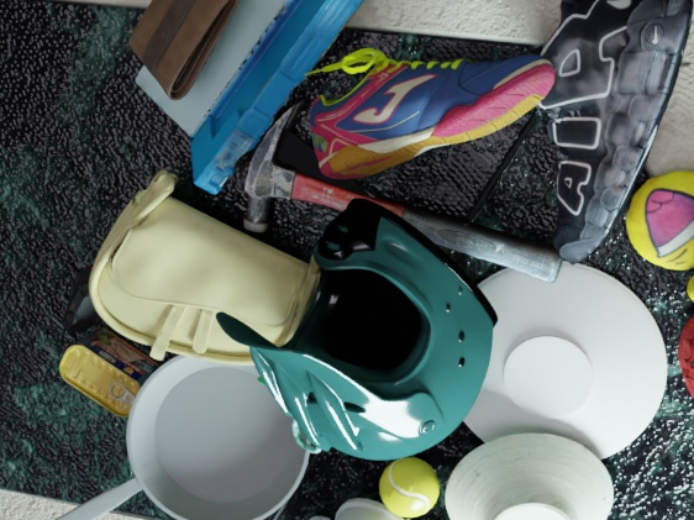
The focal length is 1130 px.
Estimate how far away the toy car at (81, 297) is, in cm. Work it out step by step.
Opposite edges: (77, 271), (87, 330)
Physical size: about 6.6 cm
Apparent size = sqrt((87 - 77)^2 + (330 - 271)^2) = 60 px
Depth = focal length * physical size / apparent size = 1130 * 6.6 / 60 = 124.3 cm
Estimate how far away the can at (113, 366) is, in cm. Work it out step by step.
Opposite edges: (67, 347), (137, 393)
Physical size: about 9.4 cm
Apparent size = sqrt((137 - 67)^2 + (393 - 347)^2) = 84 px
Depth = focal length * physical size / apparent size = 1130 * 9.4 / 84 = 126.5 cm
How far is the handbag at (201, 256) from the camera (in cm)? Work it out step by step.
Opposite edges: (112, 226), (290, 340)
Physical size: about 21.7 cm
Apparent size = sqrt((290 - 112)^2 + (340 - 226)^2) = 211 px
Depth = focal length * physical size / apparent size = 1130 * 21.7 / 211 = 116.2 cm
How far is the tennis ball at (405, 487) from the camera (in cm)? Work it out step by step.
Opposite edges: (411, 456), (411, 519)
Physical size: about 6.8 cm
Apparent size = 519 - 456 = 63 px
Depth = focal length * physical size / apparent size = 1130 * 6.8 / 63 = 122.0 cm
